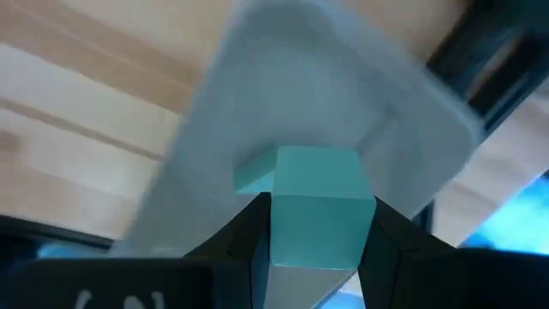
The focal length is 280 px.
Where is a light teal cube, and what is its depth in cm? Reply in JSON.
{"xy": [322, 207], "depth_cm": 8.1}
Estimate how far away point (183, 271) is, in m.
0.04
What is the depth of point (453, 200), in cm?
29.0
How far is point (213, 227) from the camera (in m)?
0.27
